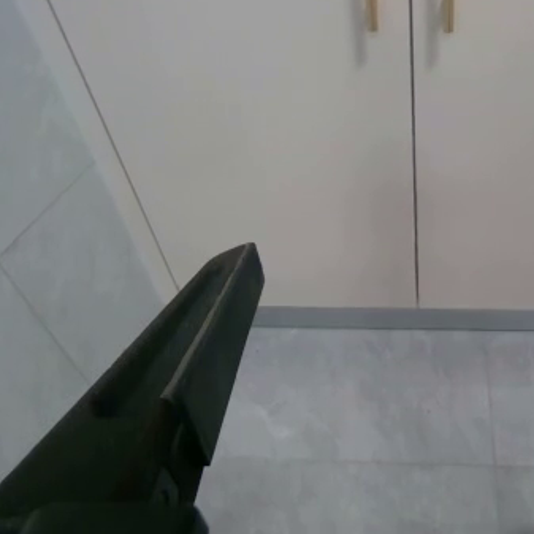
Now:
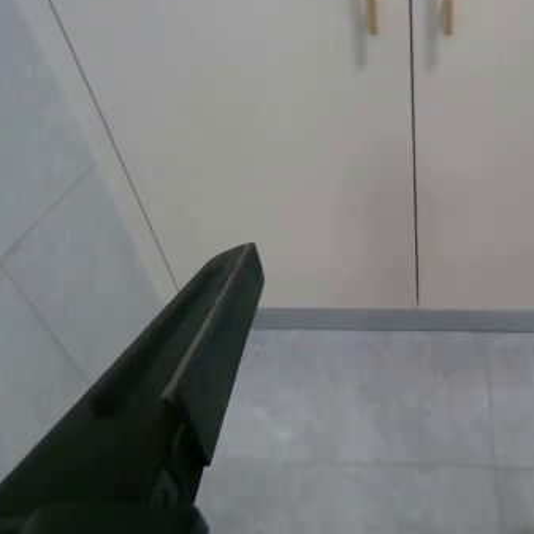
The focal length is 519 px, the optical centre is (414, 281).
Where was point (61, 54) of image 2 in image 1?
[59, 51]
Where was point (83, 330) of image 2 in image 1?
[82, 329]
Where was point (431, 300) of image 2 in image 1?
[431, 299]
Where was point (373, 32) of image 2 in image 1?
[372, 29]
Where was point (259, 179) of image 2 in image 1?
[258, 178]
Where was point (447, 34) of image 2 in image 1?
[448, 31]
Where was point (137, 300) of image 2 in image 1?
[136, 298]
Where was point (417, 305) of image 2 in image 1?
[417, 304]
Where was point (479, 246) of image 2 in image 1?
[479, 245]
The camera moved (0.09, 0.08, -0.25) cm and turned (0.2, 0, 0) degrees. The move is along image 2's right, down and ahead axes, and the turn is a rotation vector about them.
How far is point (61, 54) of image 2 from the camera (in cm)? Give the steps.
Same point in image 1: (59, 51)
Lens distortion: too large to triangulate
Depth ≈ 55.5 cm
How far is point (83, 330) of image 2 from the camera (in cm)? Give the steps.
Same point in image 1: (82, 329)
Lens distortion: small
With the camera's turn undone = (82, 329) rotated by (-0.2, 0, 0) degrees = (82, 331)
Parallax in x = 82 - 83 = -1 px, too small to triangulate
Depth ≈ 63.3 cm
